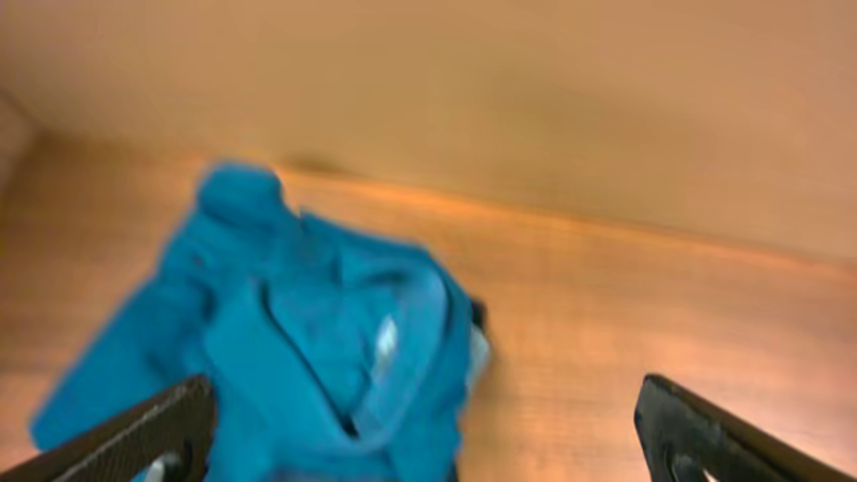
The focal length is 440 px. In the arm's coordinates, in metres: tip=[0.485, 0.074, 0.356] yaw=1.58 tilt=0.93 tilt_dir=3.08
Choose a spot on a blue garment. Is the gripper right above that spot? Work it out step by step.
Blue garment: at (301, 308)
Where the gripper would land: (394, 441)
Error right in the image ≈ -0.074 m
Error up in the image ≈ 0.091 m
Image right, in the arm's axes = (cos(yaw), sin(yaw)) = (cos(1.58), sin(1.58)) = (-0.009, 1.000)
Image up, in the arm's axes = (-sin(yaw), cos(yaw)) = (-1.000, -0.009)
Move = error right × image right + error up × image up = -0.074 × (-0.009, 1.000) + 0.091 × (-1.000, -0.009) = (-0.090, -0.075) m
Target = tip + move = (0.485, 0.074) + (-0.090, -0.075) = (0.395, -0.001) m
Length of the move = √((-0.090)² + (-0.075)²) = 0.117 m
Lined up (within 0.02 m)? 0.117 ≥ 0.02, so no
